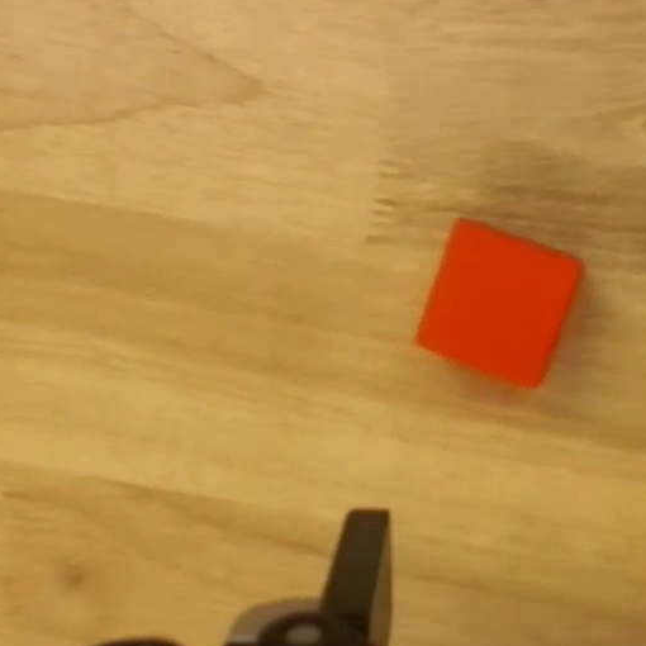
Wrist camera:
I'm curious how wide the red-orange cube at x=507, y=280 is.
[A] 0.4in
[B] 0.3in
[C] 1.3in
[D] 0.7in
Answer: [C]
